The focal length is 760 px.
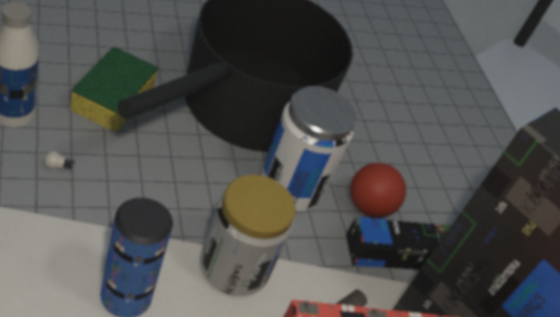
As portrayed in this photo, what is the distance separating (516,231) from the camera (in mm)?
687

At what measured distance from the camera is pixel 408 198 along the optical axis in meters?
0.986

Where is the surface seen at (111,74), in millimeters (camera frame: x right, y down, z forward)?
(-211, -105, 937)

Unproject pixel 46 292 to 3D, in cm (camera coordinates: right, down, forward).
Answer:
(-23.3, 13.4, 75.2)

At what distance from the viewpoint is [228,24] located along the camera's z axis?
1.042m

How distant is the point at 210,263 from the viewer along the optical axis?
2.597 feet

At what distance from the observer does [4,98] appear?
0.853 metres

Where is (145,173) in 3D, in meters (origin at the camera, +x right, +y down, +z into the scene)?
(-0.159, 0.018, 0.894)

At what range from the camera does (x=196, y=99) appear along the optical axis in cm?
96.3

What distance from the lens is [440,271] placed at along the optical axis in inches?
30.36

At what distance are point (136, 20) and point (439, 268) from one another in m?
0.568

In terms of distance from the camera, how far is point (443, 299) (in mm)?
782

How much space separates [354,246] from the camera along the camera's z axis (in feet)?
2.907
